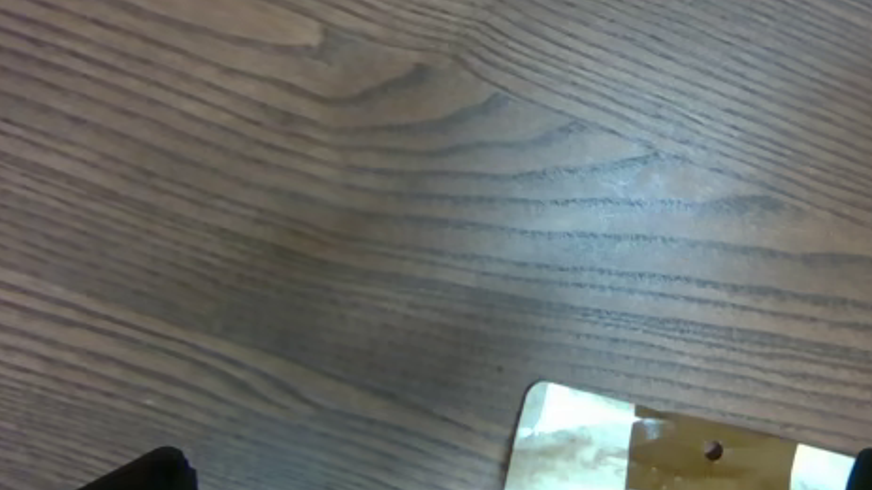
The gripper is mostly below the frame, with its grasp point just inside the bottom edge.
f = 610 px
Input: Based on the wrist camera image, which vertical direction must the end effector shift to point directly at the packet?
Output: down
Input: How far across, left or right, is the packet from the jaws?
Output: 5.4 cm right
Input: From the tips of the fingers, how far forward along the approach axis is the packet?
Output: approximately 11.1 cm
